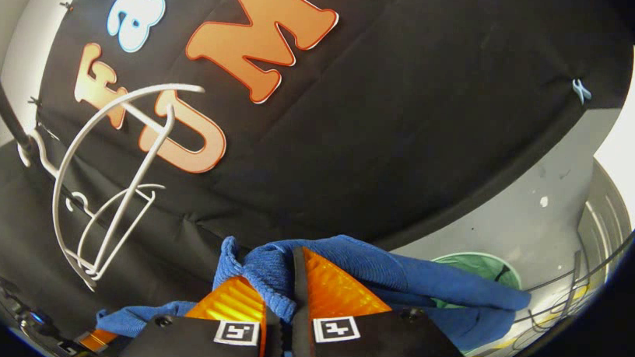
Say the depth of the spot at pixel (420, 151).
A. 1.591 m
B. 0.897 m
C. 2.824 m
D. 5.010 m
B.
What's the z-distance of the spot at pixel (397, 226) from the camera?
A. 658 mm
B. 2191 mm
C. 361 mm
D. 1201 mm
D.
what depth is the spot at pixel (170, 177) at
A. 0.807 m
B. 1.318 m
A.
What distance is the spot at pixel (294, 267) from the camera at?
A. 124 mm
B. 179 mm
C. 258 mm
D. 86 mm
A.
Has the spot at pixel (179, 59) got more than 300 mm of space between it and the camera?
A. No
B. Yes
B.
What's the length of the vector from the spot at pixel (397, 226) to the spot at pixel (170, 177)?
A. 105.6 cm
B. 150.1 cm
A.
